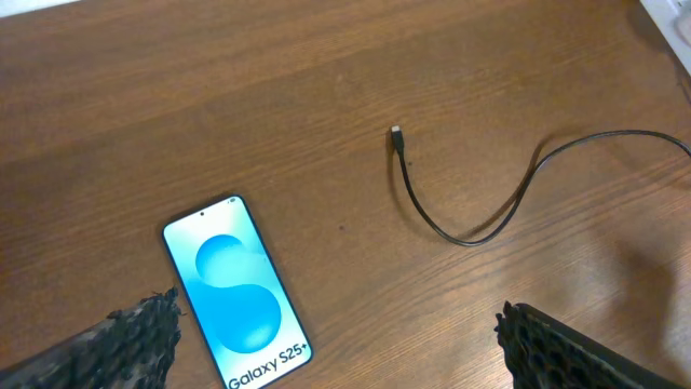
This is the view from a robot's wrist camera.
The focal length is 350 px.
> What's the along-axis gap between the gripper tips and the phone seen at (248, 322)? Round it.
0.15 meters
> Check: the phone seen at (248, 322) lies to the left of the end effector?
yes
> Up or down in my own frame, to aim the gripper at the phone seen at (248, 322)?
down
